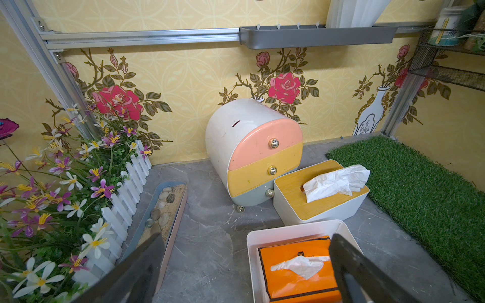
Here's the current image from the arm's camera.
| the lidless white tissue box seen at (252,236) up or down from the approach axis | Down. |
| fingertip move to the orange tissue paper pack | 0.09m to the right; 0.22m down; 0.11m forward. |
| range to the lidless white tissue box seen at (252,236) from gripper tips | 0.27m. |
